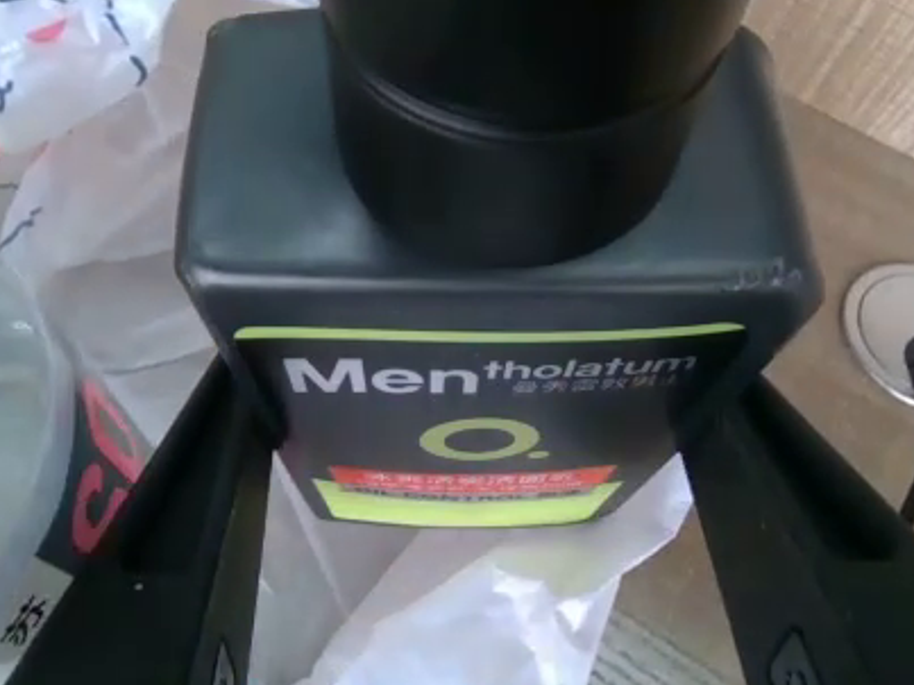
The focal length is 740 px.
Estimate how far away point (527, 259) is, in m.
0.069
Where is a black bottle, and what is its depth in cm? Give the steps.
Pixel: (495, 266)
Edge pixels: (178, 250), (808, 250)
Size in pixels = 808 - 178 = 630 px
Actual size ≈ 6.2 cm
Distance from the camera = focal length × actual size / size in pixels = 740 × 6.2 / 630 = 7.3 cm
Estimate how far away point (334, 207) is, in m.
0.073
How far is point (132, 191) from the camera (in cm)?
24.1
